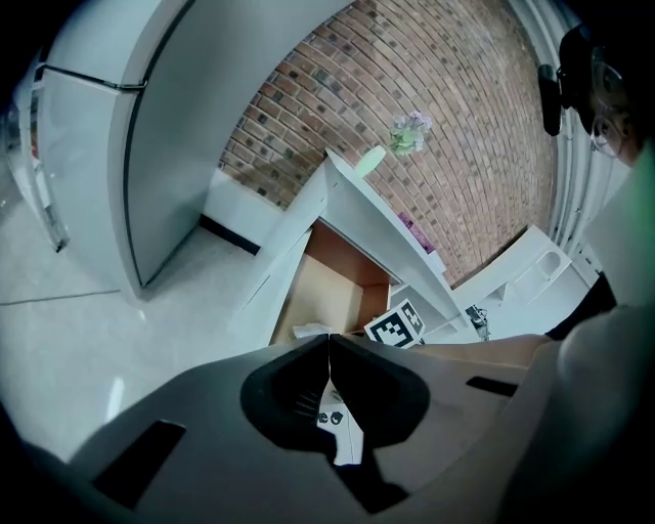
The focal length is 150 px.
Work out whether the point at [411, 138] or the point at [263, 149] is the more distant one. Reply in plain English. the point at [263, 149]
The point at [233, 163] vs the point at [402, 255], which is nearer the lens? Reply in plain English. Looks like the point at [402, 255].
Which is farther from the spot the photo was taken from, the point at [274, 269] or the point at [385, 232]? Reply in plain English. It's the point at [274, 269].
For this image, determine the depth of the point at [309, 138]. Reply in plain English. That's 60.6 centimetres.
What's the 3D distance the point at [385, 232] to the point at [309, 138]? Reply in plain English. Best guess: 64.9 centimetres.
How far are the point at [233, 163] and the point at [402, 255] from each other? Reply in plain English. Roughly 86.4 centimetres.
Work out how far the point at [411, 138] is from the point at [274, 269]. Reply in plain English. Straight line: 61.5 centimetres.
